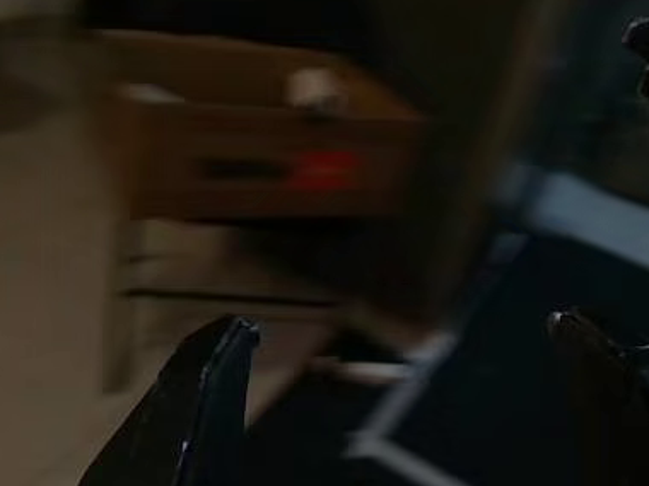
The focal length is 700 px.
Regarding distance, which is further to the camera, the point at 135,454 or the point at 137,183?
the point at 137,183

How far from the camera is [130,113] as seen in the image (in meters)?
0.897

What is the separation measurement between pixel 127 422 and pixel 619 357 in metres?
0.061

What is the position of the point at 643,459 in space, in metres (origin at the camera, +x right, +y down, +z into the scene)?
(0.036, 0.025, 0.078)

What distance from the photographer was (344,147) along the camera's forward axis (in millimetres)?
1018

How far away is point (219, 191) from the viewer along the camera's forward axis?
98.7cm

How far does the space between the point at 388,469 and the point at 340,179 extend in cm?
49.7

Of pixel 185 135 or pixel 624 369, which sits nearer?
pixel 624 369

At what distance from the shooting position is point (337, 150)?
1.017 metres

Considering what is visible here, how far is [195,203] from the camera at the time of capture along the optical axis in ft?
3.228

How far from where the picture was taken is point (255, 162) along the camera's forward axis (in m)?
0.981

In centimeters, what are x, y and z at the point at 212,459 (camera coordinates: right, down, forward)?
(-1.3, 2.5, 8.2)

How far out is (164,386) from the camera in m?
0.087

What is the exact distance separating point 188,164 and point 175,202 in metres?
0.059

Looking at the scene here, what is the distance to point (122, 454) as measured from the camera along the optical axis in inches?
3.03

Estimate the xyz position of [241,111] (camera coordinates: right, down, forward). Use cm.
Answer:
(-10.9, -17.6, 93.5)

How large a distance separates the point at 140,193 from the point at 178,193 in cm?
5.0

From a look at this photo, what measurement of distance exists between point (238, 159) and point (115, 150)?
16.7 centimetres

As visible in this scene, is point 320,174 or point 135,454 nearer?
point 135,454

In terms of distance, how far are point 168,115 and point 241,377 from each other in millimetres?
845

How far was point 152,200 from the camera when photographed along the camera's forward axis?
3.142 ft
